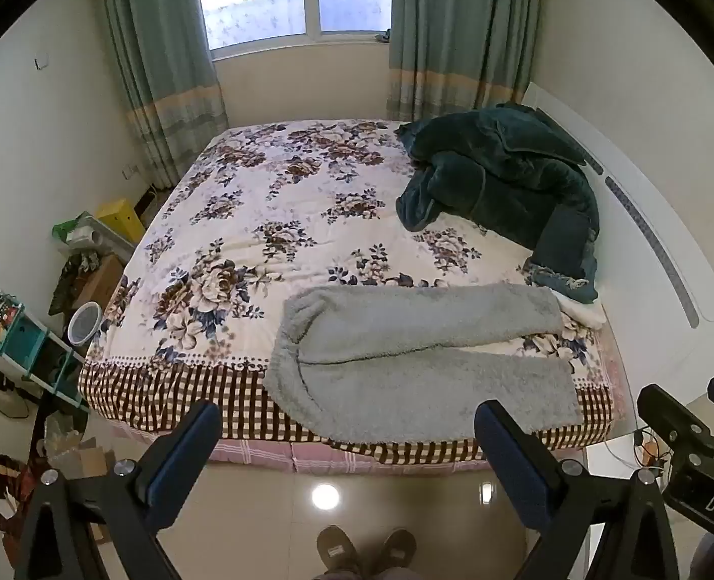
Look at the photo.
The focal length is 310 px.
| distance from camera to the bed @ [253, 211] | 113 centimetres |
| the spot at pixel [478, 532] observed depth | 89 centimetres |
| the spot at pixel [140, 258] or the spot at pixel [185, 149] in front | the spot at pixel [140, 258] |
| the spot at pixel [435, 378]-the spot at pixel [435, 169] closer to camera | the spot at pixel [435, 378] |
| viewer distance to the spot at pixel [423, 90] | 162 centimetres |
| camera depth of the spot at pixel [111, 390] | 66 centimetres |
